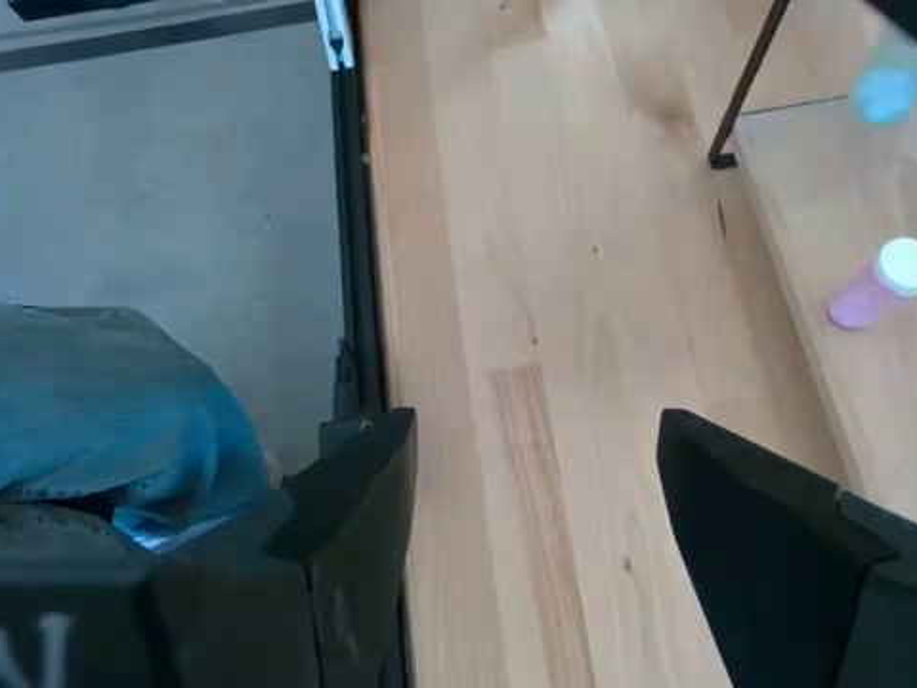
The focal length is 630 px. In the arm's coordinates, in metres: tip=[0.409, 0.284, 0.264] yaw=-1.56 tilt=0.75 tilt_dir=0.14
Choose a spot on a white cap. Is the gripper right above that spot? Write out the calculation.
White cap: at (908, 260)
Going straight down, the gripper lands at: (557, 551)
Gap right in the image ≈ 0.170 m
Gap up in the image ≈ 0.121 m
Image right, in the arm's axes = (cos(yaw), sin(yaw)) = (cos(-1.56), sin(-1.56)) = (0.011, -1.000)
Image up, in the arm's axes = (-sin(yaw), cos(yaw)) = (1.000, 0.011)
Move = gap right × image right + gap up × image up = 0.170 × (0.011, -1.000) + 0.121 × (1.000, 0.011) = (0.123, -0.169) m
New position = tip + move = (0.409, 0.284) + (0.123, -0.169) = (0.532, 0.115) m
Length of the move = √(0.123² + (-0.169)²) = 0.209 m
Lined up (within 0.02 m)? 0.209 ≥ 0.02, so no
